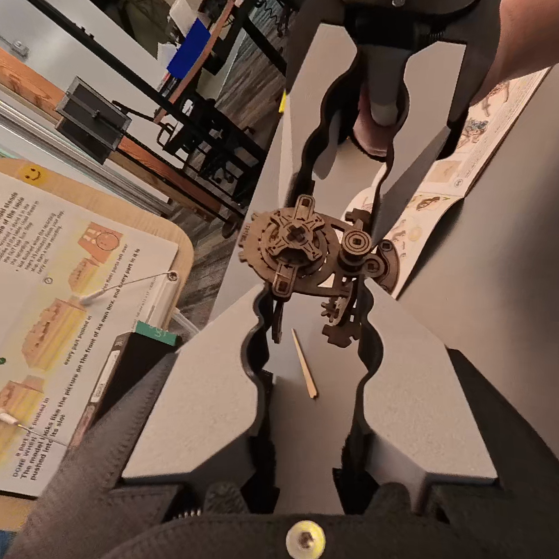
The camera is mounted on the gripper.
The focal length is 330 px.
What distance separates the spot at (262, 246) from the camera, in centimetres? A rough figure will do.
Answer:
About 15 centimeters
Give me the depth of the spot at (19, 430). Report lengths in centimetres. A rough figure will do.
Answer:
About 32 centimeters
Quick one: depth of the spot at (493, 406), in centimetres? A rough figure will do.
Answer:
About 7 centimeters
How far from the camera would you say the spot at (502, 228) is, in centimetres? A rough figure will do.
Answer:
About 26 centimeters
